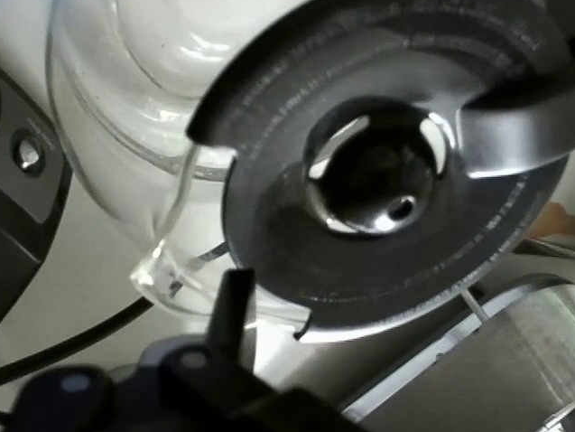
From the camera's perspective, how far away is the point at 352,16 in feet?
0.427

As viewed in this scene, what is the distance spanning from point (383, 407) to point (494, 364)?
0.069 metres

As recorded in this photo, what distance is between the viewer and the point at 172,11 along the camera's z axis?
265 mm

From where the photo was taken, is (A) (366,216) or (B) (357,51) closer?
(B) (357,51)

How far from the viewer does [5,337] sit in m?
0.332

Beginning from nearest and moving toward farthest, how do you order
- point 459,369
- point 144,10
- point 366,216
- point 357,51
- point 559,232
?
point 357,51 → point 366,216 → point 144,10 → point 459,369 → point 559,232

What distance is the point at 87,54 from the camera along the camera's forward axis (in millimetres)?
267

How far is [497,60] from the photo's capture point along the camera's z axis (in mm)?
146

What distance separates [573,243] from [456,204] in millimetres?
278

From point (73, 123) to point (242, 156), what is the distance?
0.508 feet

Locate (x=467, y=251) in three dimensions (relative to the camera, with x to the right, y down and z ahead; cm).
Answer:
(5.0, 1.0, 18.1)

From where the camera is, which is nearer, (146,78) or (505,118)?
(505,118)

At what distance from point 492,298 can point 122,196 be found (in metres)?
0.220

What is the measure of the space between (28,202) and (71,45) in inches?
2.55

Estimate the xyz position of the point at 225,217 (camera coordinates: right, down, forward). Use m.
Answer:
(-0.014, 0.000, 0.153)

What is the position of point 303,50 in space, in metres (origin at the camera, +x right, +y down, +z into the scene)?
(0.003, -0.033, 0.132)

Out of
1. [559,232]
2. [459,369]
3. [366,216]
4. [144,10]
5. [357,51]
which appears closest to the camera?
[357,51]

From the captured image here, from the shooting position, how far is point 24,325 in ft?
1.083

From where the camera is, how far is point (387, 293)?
181mm

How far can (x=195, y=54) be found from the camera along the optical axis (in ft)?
0.913

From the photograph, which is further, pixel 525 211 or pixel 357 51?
pixel 525 211

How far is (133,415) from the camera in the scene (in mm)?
112

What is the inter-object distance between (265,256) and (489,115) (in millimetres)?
63
